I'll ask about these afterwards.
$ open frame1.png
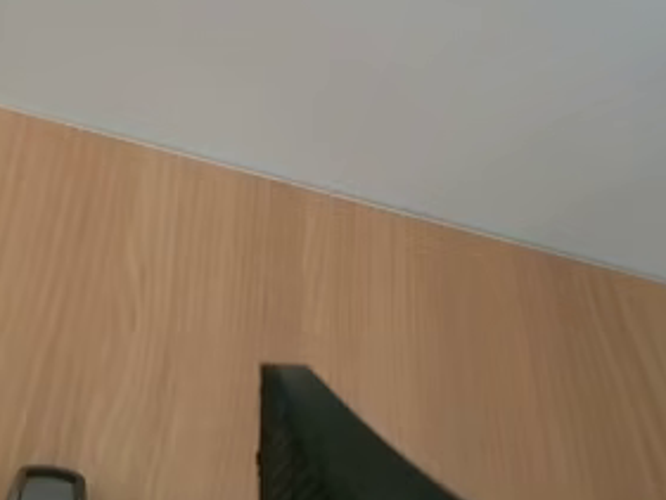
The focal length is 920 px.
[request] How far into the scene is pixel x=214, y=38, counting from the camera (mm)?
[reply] 386 mm
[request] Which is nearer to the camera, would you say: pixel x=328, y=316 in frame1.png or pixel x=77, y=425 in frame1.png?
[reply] pixel x=77, y=425 in frame1.png
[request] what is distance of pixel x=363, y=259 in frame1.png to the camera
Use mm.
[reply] 449 mm
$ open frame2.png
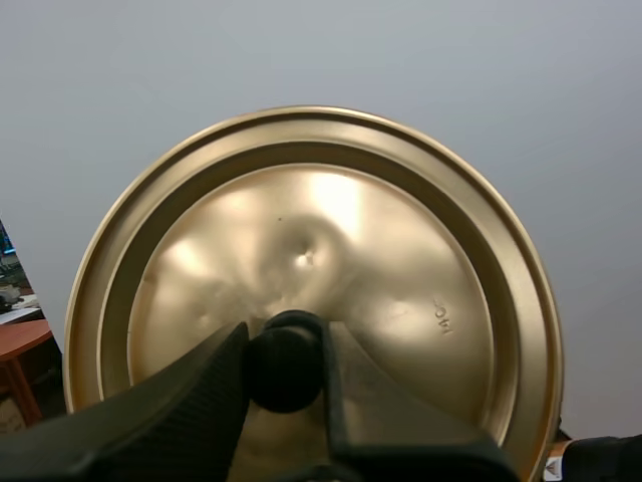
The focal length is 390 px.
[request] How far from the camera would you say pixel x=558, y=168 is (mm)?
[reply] 455 mm
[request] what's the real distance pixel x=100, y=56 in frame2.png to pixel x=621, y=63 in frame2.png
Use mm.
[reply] 588 mm
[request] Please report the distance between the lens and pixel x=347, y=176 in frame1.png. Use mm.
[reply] 456 mm
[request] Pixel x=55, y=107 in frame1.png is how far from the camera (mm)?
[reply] 419 mm
